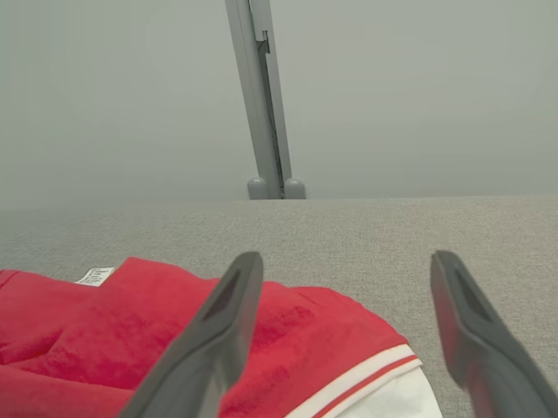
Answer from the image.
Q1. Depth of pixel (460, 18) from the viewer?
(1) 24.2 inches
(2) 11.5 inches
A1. (1)

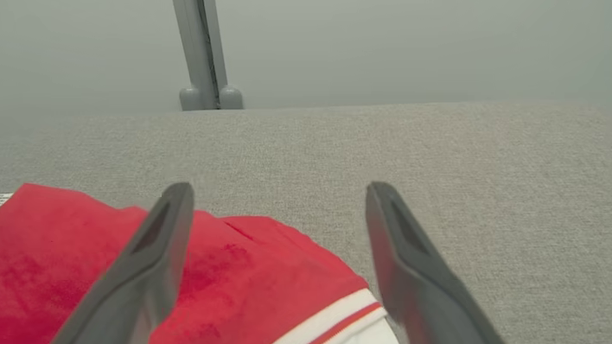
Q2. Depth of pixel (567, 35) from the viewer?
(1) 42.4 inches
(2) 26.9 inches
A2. (2)

